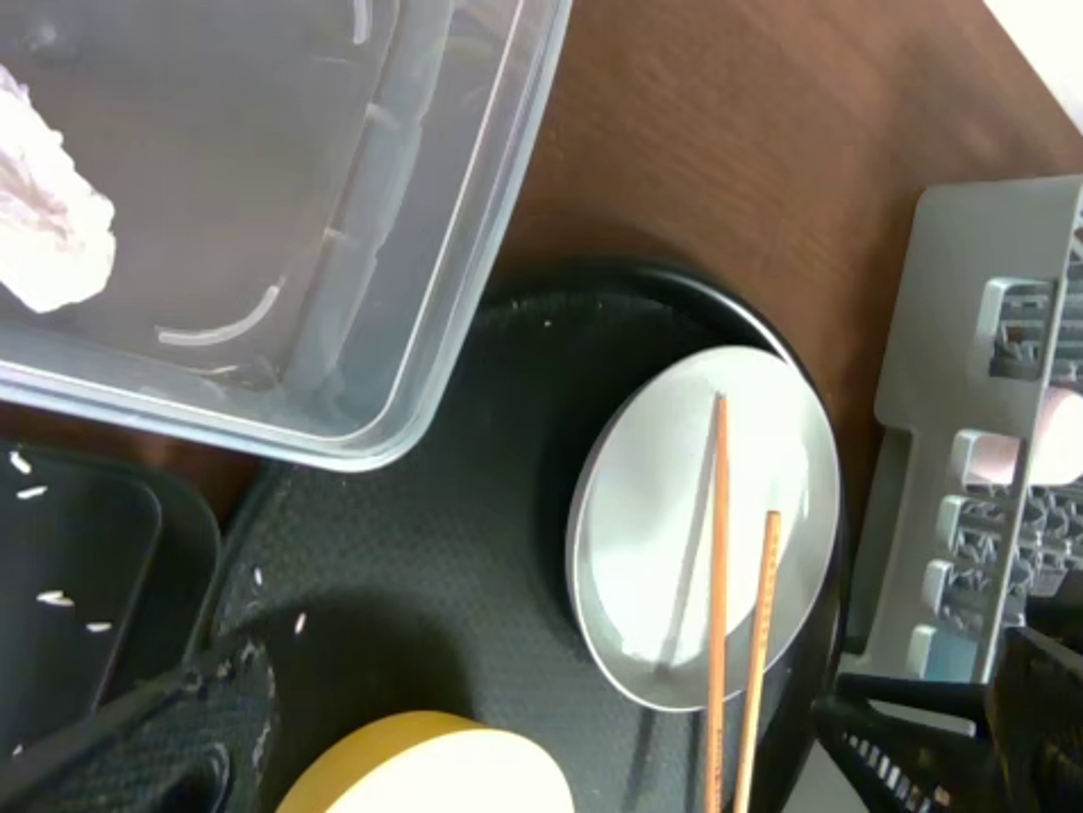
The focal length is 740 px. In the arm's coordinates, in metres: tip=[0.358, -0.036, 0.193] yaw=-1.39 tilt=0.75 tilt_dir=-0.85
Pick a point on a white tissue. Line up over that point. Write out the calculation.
White tissue: at (7, 207)
Where the gripper would land: (267, 463)
Gap right in the picture ≈ -0.063 m
Gap up in the picture ≈ 0.072 m
Picture right, in the arm's axes = (cos(yaw), sin(yaw)) = (cos(-1.39), sin(-1.39)) = (0.180, -0.984)
Picture up, in the arm's axes = (-sin(yaw), cos(yaw)) = (0.984, 0.180)
Move = gap right * picture right + gap up * picture up = -0.063 * (0.180, -0.984) + 0.072 * (0.984, 0.180) = (0.060, 0.075) m
Goal = tip + move = (0.358, -0.036) + (0.060, 0.075) = (0.418, 0.039) m
Length of the move = sqrt(0.060^2 + 0.075^2) = 0.096 m
Lined up already (within 0.02 m)? 0.096 >= 0.02, so no
